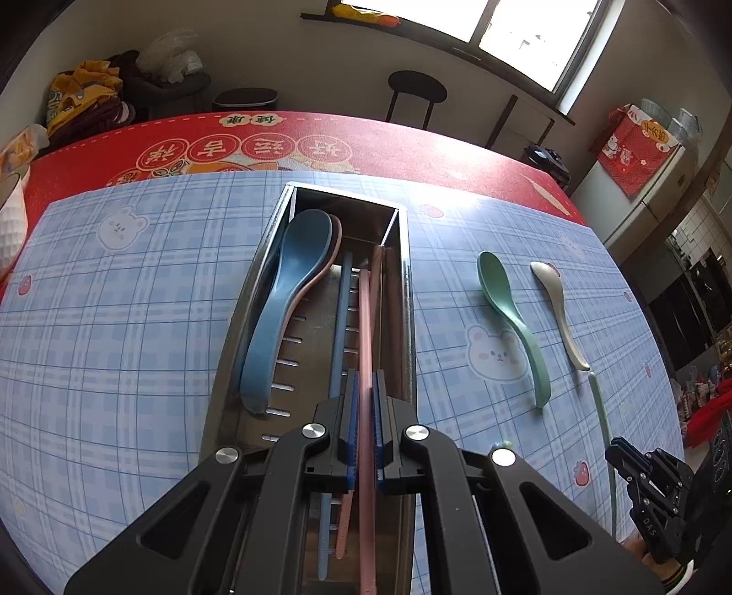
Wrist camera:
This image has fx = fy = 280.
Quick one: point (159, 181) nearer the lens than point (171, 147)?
Yes
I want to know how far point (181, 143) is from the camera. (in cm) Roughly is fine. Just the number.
27
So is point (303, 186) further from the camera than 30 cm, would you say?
No
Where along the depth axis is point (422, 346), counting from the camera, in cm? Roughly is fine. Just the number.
20
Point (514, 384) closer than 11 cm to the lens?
No
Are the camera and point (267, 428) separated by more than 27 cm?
No
